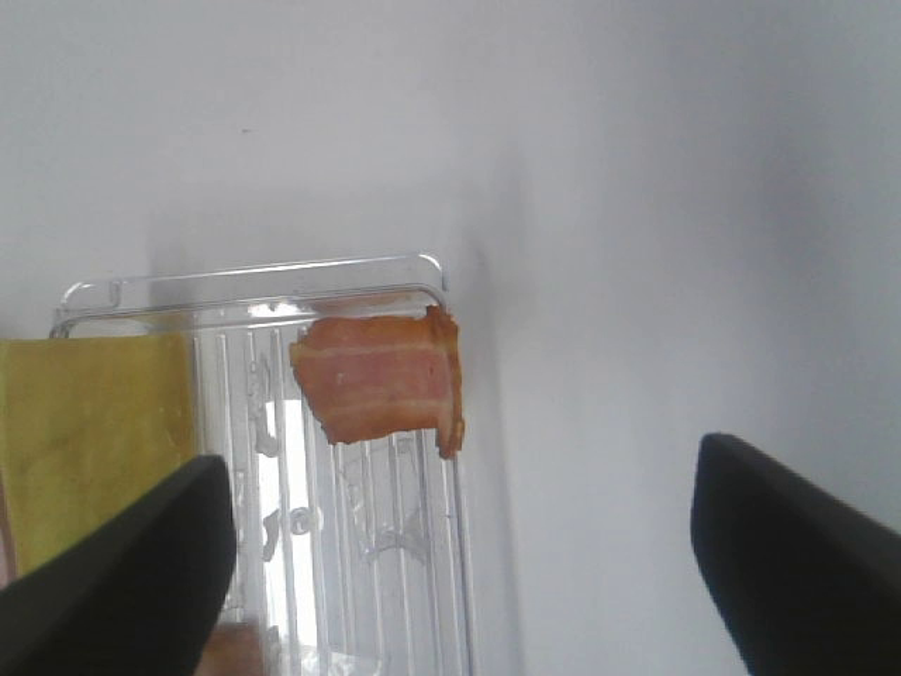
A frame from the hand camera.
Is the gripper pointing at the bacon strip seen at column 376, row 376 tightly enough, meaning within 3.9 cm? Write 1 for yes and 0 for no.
0
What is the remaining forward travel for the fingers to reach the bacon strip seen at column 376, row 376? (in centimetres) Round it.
14 cm
